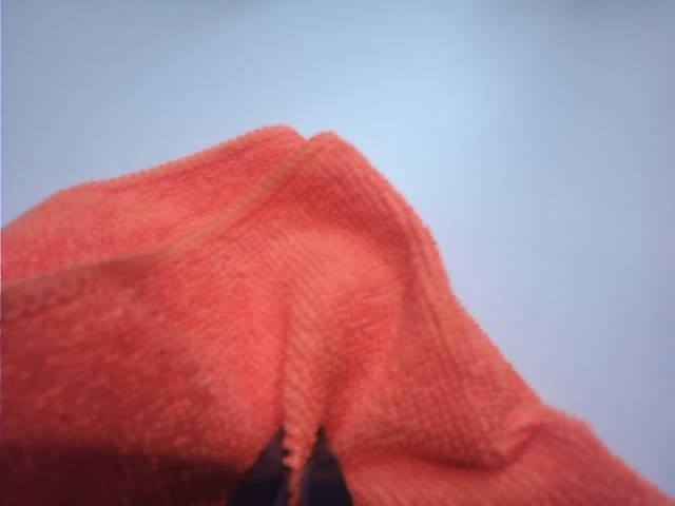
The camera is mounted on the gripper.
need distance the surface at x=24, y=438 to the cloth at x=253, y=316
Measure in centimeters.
roughly 5.3 cm
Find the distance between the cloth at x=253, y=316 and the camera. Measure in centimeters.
The camera is 11.6 cm from the cloth at x=253, y=316.
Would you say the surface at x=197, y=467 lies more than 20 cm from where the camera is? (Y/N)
N
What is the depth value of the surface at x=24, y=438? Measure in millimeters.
It's 101 mm away.
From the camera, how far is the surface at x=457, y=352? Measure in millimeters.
Approximately 114 mm.
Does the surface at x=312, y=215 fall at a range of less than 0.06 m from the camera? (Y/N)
N
